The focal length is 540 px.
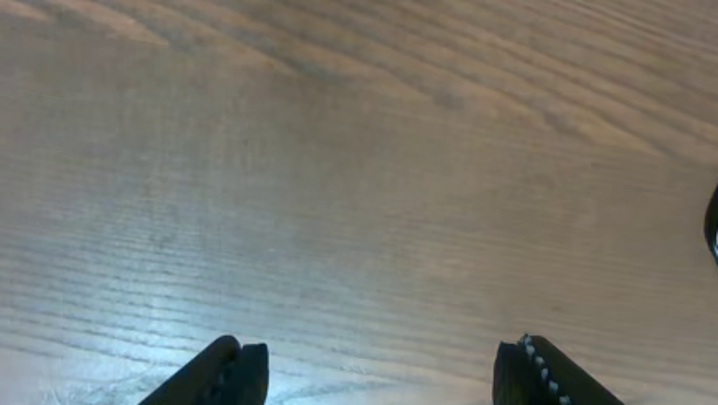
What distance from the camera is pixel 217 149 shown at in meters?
0.32

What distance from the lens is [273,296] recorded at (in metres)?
0.33

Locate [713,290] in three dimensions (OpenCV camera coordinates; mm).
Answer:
(274, 68, 401)

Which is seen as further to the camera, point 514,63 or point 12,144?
point 514,63

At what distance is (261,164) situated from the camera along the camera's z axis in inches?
12.70

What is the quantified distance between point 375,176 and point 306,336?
0.355 ft

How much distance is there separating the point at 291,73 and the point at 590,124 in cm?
20.9

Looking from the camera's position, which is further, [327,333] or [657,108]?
[657,108]

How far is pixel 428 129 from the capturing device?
0.34 m

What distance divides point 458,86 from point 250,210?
6.04 inches

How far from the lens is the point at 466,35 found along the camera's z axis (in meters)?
0.34

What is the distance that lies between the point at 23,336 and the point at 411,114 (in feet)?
0.84

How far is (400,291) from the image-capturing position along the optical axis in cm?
34.8

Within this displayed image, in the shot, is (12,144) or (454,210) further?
(454,210)

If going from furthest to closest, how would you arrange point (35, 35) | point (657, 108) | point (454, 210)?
point (657, 108), point (454, 210), point (35, 35)

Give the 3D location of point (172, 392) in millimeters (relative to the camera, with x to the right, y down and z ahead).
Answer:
(-25, 25, 74)

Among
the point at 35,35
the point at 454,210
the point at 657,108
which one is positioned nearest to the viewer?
the point at 35,35

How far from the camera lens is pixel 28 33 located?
29.2 centimetres

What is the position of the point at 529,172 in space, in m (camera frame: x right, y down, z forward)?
(0.116, -0.020, 0.360)

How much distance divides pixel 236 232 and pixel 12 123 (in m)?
0.13

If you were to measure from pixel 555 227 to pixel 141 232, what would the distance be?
0.27 metres

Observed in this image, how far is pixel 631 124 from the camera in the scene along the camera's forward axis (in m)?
0.37

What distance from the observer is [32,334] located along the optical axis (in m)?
0.30
